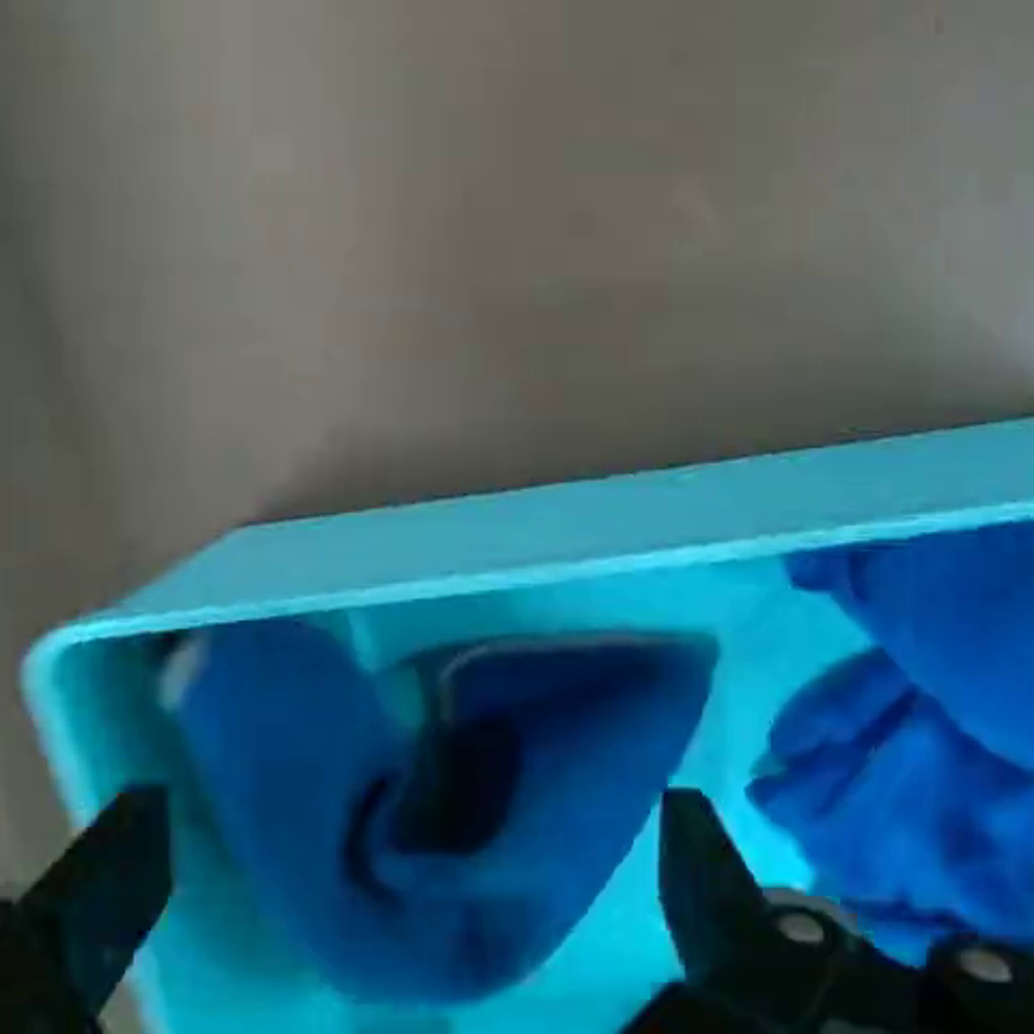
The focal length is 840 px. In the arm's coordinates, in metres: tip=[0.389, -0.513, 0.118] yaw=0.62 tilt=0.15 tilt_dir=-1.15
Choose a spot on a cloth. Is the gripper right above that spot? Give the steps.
Cloth: at (425, 862)
Spot straight below the gripper: (455, 588)
Offset right in the picture ~ -0.004 m
Offset up in the picture ~ -0.050 m
Picture right, in the arm's axes = (cos(yaw), sin(yaw)) = (cos(0.62), sin(0.62)) = (0.814, 0.581)
Picture up, in the arm's axes = (-sin(yaw), cos(yaw)) = (-0.581, 0.814)
Move = offset right * picture right + offset up * picture up = -0.004 * (0.814, 0.581) + (-0.050) * (-0.581, 0.814) = (0.026, -0.043) m
Goal = tip + move = (0.389, -0.513) + (0.026, -0.043) = (0.415, -0.556) m
Distance to move = sqrt(0.026**2 + (-0.043)**2) = 0.050 m
Lined up (within 0.02 m)? 0.050 >= 0.02, so no
